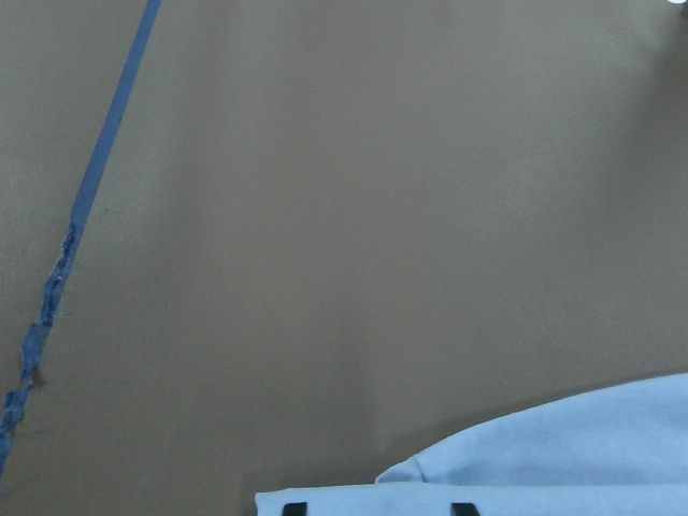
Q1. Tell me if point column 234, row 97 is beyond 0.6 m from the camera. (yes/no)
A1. No

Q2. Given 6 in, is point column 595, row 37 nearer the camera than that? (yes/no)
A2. No

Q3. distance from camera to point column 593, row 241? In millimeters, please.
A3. 263 mm

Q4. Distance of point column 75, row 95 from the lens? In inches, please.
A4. 11.9 in

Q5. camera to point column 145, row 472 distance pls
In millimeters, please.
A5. 211 mm

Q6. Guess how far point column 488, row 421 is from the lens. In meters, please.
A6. 0.220 m

